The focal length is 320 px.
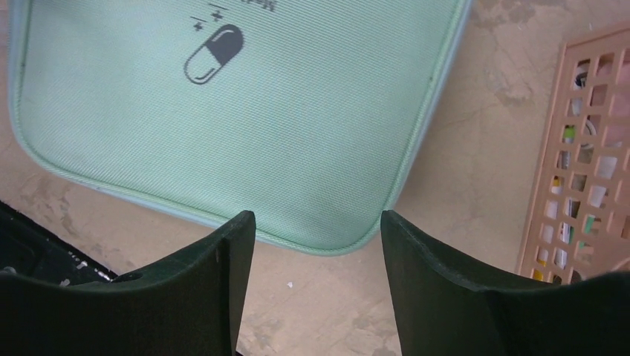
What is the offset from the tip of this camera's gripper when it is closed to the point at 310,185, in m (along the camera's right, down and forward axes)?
(-0.005, -0.014, 0.044)

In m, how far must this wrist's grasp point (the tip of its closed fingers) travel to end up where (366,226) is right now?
0.06

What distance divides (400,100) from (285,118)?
6.7 cm

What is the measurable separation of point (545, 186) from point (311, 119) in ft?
0.71

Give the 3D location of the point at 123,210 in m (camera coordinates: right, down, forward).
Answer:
(-0.193, 0.026, 0.312)

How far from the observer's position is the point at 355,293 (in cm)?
31.5

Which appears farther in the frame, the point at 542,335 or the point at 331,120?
the point at 331,120

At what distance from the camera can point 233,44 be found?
17.9 cm

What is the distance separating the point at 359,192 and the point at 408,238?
9.0 centimetres

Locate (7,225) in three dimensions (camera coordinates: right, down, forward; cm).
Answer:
(-31.0, 4.1, 31.6)

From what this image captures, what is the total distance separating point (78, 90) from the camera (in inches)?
7.67

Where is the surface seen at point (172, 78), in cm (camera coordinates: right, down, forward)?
(-8.6, -6.1, 18.6)

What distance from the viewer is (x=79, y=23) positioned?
0.616 ft

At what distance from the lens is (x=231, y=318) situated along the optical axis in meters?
0.11

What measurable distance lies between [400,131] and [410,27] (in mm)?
57

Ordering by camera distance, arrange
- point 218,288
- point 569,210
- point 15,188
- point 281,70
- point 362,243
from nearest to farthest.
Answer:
point 218,288, point 281,70, point 362,243, point 569,210, point 15,188

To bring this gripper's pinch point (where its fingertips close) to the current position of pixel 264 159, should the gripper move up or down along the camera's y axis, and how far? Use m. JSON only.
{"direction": "up", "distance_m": 0.029}

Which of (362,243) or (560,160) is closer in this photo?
(362,243)

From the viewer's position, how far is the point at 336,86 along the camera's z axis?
7.16 inches

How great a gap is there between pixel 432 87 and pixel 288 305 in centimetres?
24.5

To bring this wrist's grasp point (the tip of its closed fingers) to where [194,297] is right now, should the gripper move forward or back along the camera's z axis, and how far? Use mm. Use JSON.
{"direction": "back", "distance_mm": 72}

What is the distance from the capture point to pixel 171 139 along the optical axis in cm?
19.4

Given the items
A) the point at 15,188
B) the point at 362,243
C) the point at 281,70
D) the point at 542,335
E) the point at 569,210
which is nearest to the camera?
the point at 542,335

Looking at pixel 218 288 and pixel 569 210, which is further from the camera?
pixel 569 210

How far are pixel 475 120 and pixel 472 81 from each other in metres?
0.03

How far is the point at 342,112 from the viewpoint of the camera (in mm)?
184

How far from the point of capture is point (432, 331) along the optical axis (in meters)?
0.08
